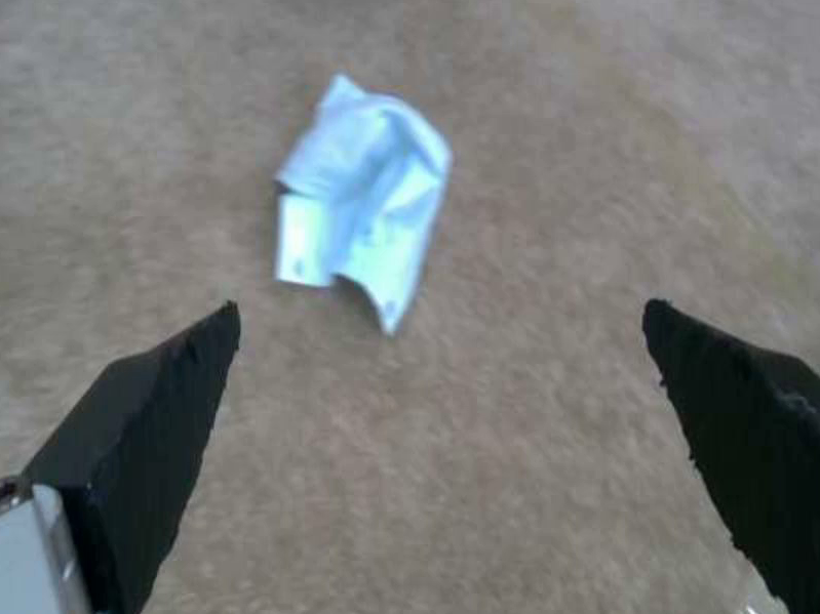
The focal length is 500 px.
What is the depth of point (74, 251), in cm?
22.7
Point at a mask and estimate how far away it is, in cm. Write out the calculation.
Location: (363, 200)
Edge pixels: (284, 162), (431, 235)
Size in the image = √((431 - 284)² + (235 - 162)²) = 164 px
Actual size ≈ 8.6 cm
Distance from the camera = focal length × actual size / size in the image = 500 × 8.6 / 164 = 26.2 cm
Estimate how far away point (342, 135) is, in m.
0.26
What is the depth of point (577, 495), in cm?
24.5
